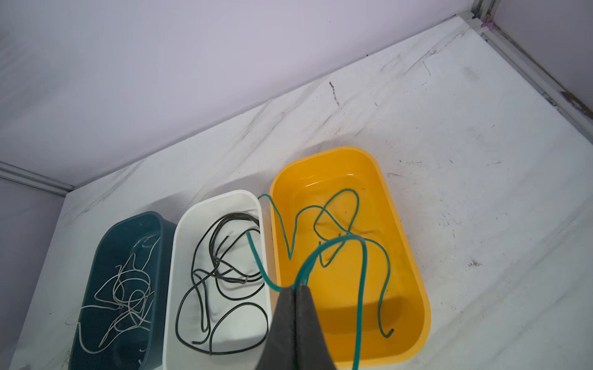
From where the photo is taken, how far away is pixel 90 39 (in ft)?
1.18

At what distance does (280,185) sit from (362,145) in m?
0.16

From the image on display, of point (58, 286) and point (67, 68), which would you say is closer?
point (67, 68)

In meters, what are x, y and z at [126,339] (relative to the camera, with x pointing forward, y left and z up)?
(0.375, 0.300, -0.271)

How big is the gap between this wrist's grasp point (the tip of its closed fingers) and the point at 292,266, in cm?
22.4

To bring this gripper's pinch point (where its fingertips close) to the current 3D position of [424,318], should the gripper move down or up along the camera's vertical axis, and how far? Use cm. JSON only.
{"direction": "down", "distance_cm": 8.0}

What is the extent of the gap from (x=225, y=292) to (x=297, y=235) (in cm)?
15.1

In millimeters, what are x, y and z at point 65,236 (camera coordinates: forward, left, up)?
(556, 608, -146)

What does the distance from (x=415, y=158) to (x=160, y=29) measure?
482mm

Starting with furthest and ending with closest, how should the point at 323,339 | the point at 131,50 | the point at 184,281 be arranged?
1. the point at 131,50
2. the point at 184,281
3. the point at 323,339

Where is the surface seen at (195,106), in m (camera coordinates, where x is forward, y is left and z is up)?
(0.509, 0.239, 0.165)

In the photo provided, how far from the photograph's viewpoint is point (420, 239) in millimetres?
289

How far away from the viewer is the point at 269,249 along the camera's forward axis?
0.974ft

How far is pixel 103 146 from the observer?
0.56 meters

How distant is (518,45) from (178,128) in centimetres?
75.3

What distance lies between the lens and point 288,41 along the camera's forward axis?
0.42 metres

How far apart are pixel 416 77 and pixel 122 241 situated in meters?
0.66

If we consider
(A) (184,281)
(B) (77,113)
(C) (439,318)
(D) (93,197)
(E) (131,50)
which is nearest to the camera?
(C) (439,318)

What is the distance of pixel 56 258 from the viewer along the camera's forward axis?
1.748ft

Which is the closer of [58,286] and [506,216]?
[506,216]

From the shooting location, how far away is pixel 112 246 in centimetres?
41.8

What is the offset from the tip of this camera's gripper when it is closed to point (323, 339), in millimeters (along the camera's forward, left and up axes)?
(-29, -11, 4)

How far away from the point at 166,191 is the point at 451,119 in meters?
0.59

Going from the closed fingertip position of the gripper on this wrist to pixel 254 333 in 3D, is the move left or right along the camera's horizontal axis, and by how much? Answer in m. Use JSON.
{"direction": "left", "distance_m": 0.057}

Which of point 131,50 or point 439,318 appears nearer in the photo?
point 439,318

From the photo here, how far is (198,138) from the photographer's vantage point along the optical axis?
20.83 inches

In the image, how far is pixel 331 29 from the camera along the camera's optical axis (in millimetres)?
419
